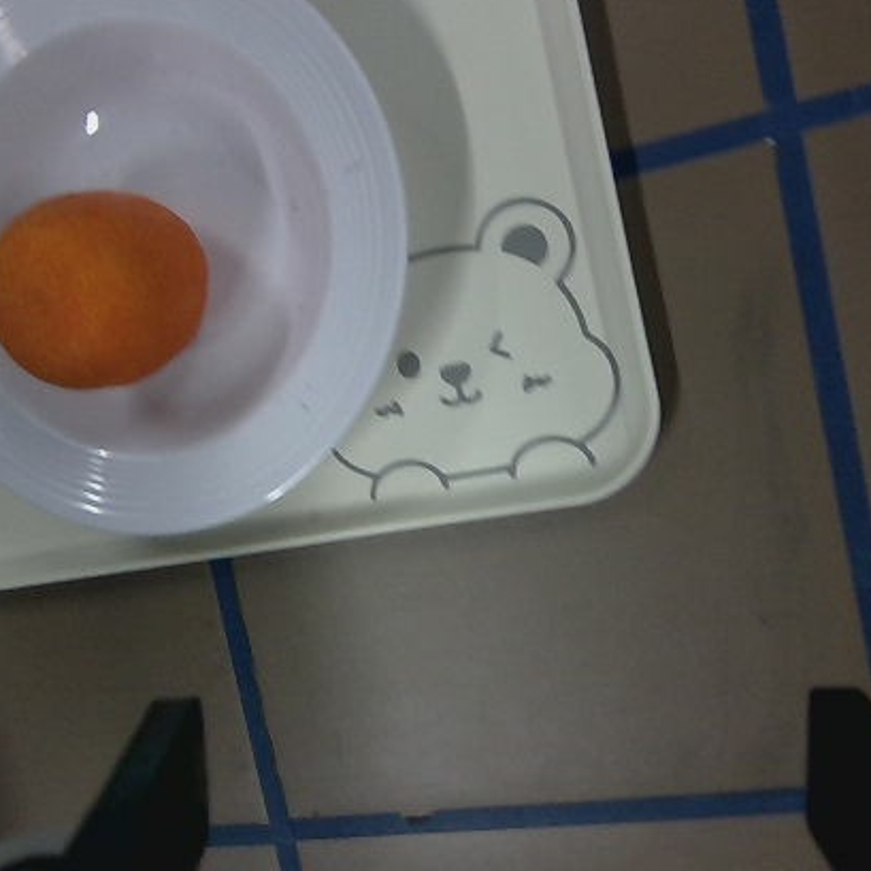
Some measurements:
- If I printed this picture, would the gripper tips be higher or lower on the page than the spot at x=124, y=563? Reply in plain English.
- In the picture, the gripper tips appear lower than the spot at x=124, y=563.
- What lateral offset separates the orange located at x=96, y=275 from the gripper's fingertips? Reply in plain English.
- Taken left-right from the claw, the orange located at x=96, y=275 is located 12.1 centimetres left.
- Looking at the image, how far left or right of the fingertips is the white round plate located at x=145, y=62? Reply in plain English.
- The TCP must translate sideways to align with the white round plate located at x=145, y=62, by 11.8 centimetres left.
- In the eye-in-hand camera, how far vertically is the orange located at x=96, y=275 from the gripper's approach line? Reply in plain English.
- In the gripper's frame, the orange located at x=96, y=275's up/down displacement from the approach line is 6.7 centimetres up.
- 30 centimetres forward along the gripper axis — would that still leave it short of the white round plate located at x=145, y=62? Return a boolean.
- false
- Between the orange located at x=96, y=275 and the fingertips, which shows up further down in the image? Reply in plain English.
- In the image, the fingertips appear further down.
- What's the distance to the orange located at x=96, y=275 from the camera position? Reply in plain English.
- The estimated depth of the orange located at x=96, y=275 from the camera is 32.6 centimetres.
